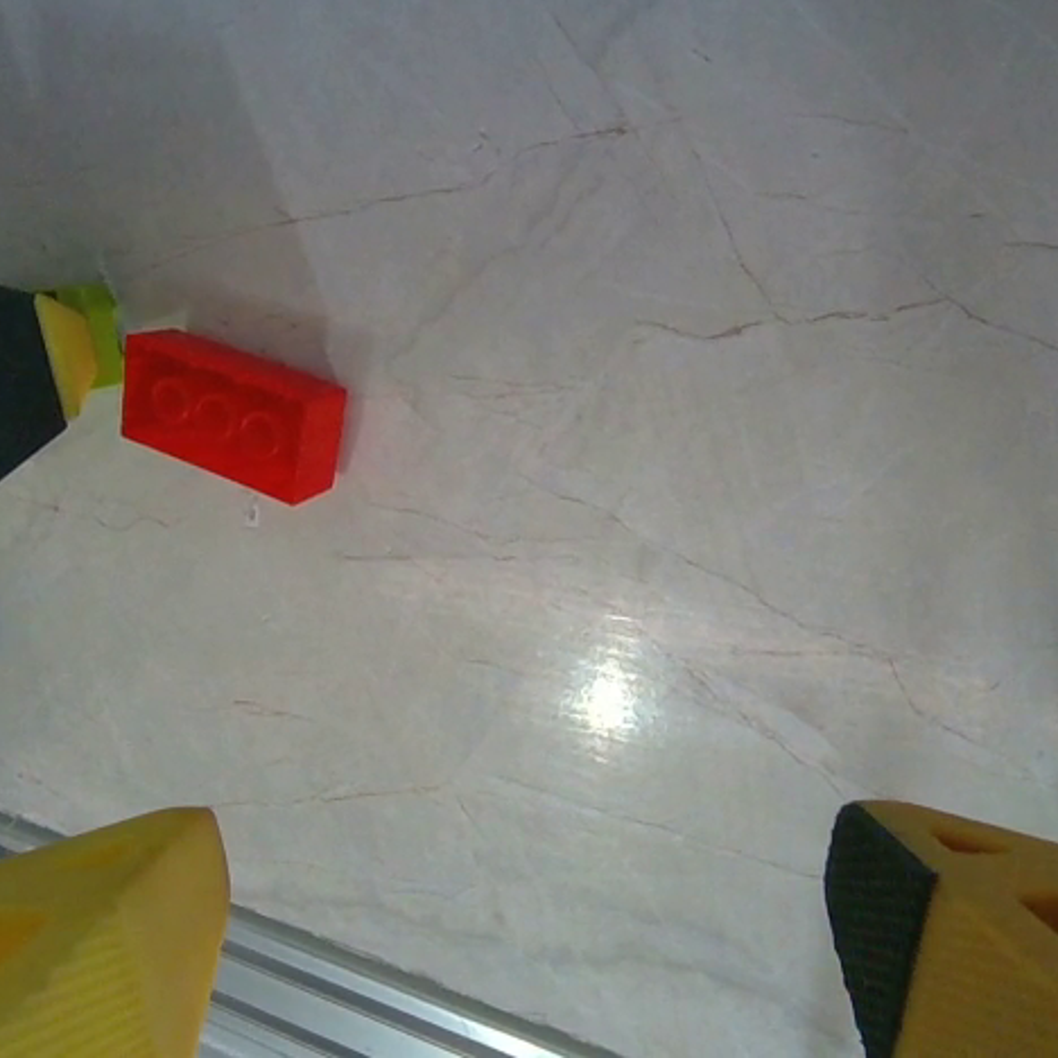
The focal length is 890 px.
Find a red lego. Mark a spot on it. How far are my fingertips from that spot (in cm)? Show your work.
Where the fingertips would meet: at (528, 853), depth ≈ 9.3 cm
Red lego: at (249, 419), depth ≈ 24.5 cm
Forward = object depth - fingertip depth = 24.5 - 9.3 = 15.2 cm
Right of the fingertips ≈ -7.5 cm
Down from the fingertips ≈ -6.3 cm
Total distance = √(forward² + right² + down²) = √(15.2² + (-7.5)² + (-6.3)²) = 18.1 cm
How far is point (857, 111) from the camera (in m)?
0.187
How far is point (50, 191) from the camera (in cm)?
27.8
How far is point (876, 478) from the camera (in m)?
0.207
